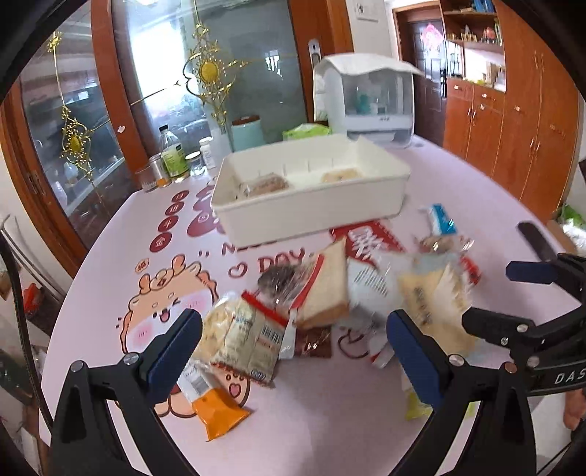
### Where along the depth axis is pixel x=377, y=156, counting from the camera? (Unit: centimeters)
38.7 cm

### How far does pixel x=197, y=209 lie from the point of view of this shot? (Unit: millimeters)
465 mm

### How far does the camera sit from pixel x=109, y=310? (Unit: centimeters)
27.9 cm

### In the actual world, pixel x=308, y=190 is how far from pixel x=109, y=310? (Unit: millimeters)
378 mm

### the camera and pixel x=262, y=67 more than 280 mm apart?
yep

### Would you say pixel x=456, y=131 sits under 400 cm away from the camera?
yep

